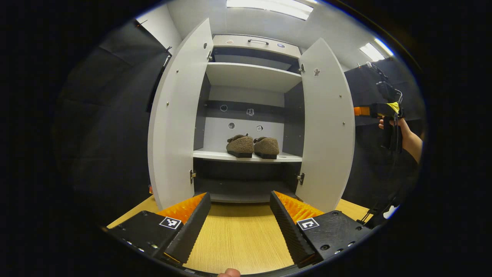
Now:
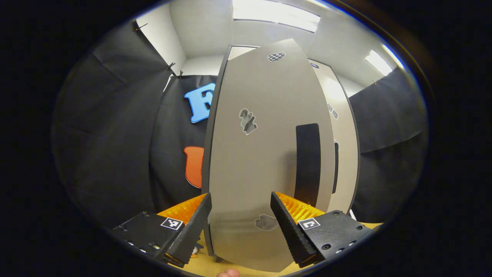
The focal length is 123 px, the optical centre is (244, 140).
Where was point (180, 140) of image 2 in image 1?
hidden
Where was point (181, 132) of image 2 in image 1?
hidden
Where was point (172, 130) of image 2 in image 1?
hidden
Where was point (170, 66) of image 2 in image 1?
[167, 49]
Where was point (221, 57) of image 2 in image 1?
[214, 36]
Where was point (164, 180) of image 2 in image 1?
hidden
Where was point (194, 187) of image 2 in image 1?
hidden
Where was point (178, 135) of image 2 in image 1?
hidden
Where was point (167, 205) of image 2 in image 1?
hidden
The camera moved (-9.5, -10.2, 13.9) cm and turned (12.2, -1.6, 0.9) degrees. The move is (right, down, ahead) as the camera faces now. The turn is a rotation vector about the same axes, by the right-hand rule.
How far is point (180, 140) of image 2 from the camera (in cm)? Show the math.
In image 1: hidden, so can't triangulate
Depth ≈ 69.8 cm
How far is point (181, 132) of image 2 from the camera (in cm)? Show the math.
In image 1: hidden, so can't triangulate
Depth ≈ 71.4 cm
